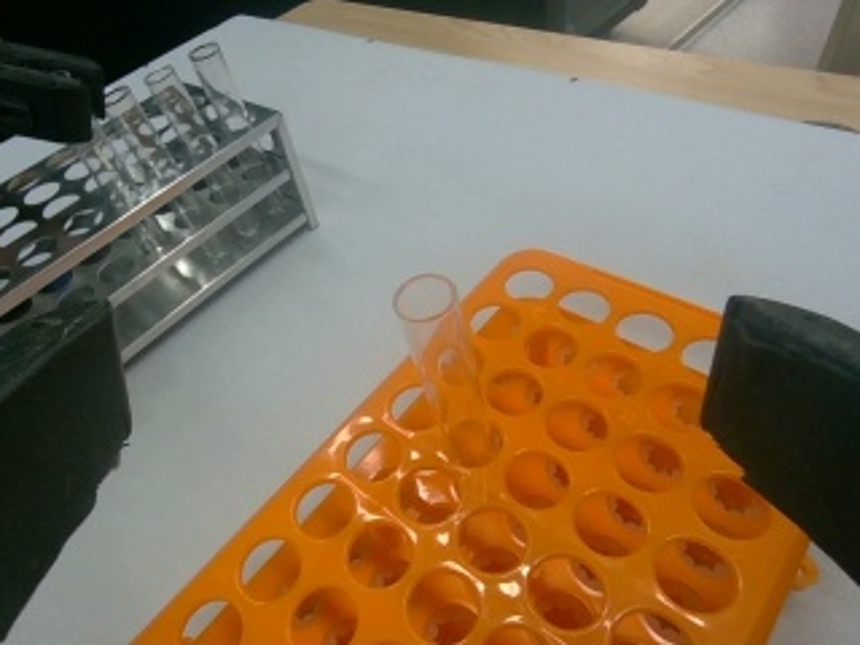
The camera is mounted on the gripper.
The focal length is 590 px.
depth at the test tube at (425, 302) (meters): 0.137
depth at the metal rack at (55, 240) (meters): 0.258
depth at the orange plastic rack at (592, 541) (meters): 0.159
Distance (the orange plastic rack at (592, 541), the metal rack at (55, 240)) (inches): 9.6
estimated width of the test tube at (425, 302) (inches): 0.5
